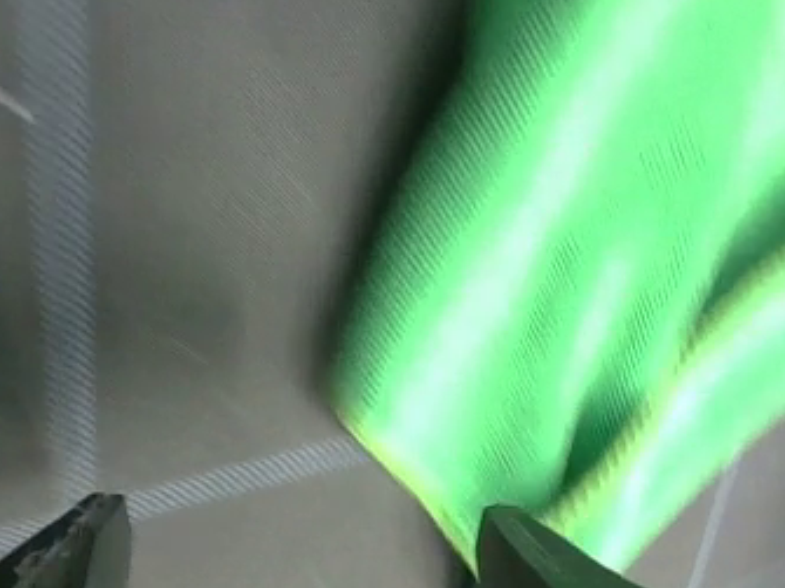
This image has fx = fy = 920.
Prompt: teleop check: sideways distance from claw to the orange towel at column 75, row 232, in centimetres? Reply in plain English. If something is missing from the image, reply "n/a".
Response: n/a

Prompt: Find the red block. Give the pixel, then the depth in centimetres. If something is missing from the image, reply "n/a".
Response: n/a

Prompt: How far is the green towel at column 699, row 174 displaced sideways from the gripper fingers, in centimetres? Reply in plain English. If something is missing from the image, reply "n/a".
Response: From here, 8 cm to the right.

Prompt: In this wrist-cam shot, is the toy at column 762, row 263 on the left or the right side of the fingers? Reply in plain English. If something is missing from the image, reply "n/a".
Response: n/a

